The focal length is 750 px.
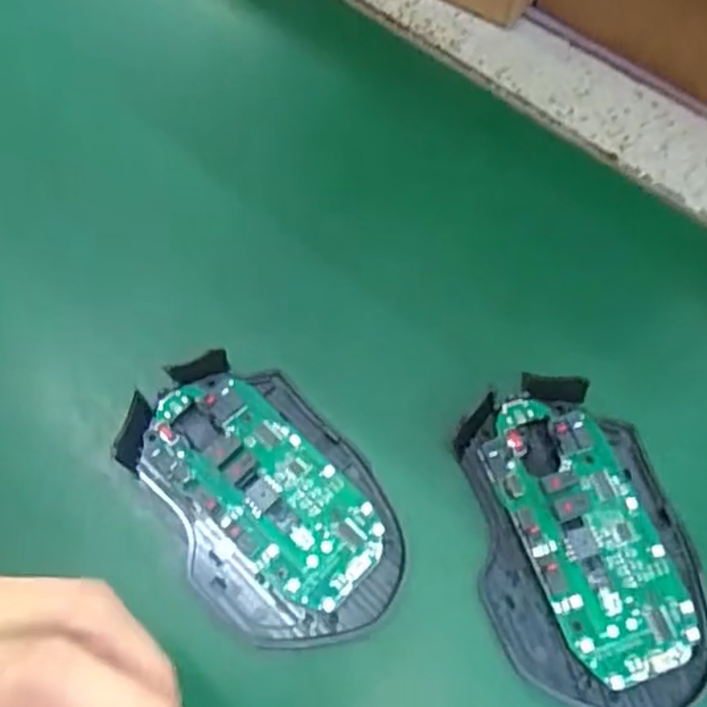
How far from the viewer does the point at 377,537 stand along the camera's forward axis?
27.5 cm

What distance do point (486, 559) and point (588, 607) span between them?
1.45 inches

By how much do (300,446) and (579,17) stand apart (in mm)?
262

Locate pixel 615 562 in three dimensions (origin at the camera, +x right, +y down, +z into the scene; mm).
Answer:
(90, 72, 274)

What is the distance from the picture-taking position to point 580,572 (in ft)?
0.891

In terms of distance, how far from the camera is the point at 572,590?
0.269 metres

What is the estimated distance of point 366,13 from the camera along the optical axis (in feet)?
1.288

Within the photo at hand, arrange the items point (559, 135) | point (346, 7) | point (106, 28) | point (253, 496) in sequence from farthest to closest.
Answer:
point (106, 28) → point (346, 7) → point (559, 135) → point (253, 496)

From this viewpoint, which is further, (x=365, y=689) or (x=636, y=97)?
(x=636, y=97)

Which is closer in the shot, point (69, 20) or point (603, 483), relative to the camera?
point (603, 483)

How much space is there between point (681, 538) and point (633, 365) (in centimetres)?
10.1

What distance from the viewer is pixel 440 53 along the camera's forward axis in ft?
1.253

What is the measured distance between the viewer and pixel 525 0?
38.4 cm

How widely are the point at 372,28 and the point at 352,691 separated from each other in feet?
1.045

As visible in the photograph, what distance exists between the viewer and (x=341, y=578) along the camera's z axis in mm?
267

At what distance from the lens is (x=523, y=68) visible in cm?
37.4

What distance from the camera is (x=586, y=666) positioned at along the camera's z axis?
0.863 feet

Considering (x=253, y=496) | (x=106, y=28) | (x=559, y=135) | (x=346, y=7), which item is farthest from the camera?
(x=106, y=28)

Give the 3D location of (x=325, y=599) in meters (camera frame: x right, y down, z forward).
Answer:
(-0.010, 0.084, 0.264)

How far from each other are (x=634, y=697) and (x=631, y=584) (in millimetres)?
35

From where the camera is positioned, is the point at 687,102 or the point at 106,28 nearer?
the point at 687,102

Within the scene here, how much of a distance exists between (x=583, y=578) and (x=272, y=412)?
0.124 meters

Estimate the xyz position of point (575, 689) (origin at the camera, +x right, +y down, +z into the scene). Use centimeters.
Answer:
(7.3, 11.1, 26.4)
